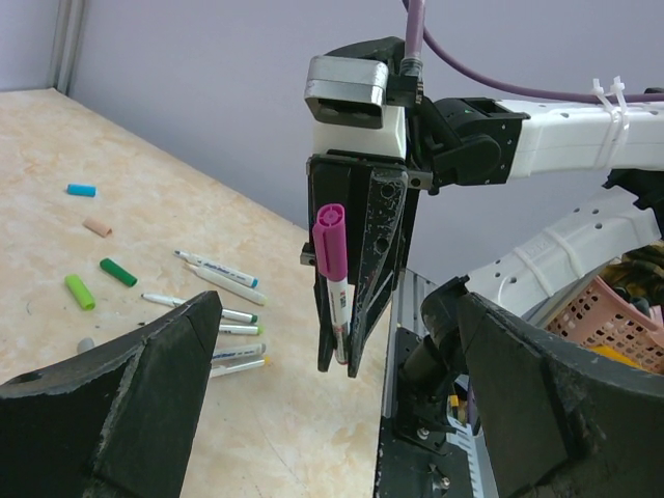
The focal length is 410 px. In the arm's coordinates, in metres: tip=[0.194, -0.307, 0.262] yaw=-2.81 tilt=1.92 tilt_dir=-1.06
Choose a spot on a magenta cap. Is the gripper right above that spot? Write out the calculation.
Magenta cap: pixel (328, 232)
Where the gripper would land: below the image
Offset right in the image: about -0.011 m
Offset up in the image: about 0.027 m
Image right, in the arm's axes = (cos(yaw), sin(yaw)) = (cos(-2.81), sin(-2.81)) = (-0.946, -0.326)
Image up, in the arm's axes = (-sin(yaw), cos(yaw)) = (0.326, -0.946)
Move = offset right * image right + offset up * image up = -0.011 * (-0.946, -0.326) + 0.027 * (0.326, -0.946) = (0.019, -0.022) m
Goal = tip + move = (0.194, -0.307) + (0.019, -0.022) = (0.213, -0.329) m
Distance to move = sqrt(0.019^2 + (-0.022)^2) = 0.029 m
Lined up (within 0.02 m)? 0.029 >= 0.02, so no
